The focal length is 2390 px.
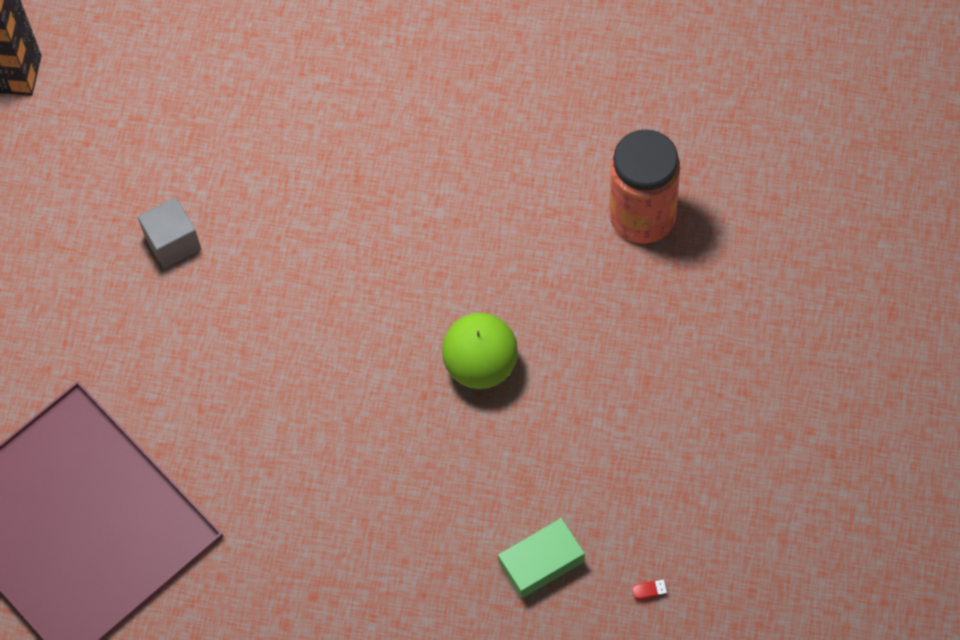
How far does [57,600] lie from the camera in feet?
7.986

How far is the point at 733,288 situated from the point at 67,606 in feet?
2.544

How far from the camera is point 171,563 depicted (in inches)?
96.34

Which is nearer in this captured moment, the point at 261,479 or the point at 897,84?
the point at 261,479

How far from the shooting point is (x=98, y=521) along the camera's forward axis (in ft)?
8.103

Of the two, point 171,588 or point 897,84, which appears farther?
point 897,84

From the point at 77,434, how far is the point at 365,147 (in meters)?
0.453

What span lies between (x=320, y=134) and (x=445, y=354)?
0.333 meters

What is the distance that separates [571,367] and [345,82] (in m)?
0.435

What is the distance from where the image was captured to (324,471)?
2.488 meters

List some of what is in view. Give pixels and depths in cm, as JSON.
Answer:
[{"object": "plug", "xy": [648, 590], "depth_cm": 241.0}, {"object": "jar", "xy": [644, 186], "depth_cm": 247.3}]

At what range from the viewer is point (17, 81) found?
8.764 feet

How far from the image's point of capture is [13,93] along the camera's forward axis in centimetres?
269.7

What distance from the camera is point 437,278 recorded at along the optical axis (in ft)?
8.465

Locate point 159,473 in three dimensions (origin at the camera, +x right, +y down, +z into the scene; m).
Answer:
(-0.334, 0.160, 2.490)

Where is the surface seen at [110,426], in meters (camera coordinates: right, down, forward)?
(-0.389, 0.112, 2.516)

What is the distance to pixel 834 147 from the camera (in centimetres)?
263.2
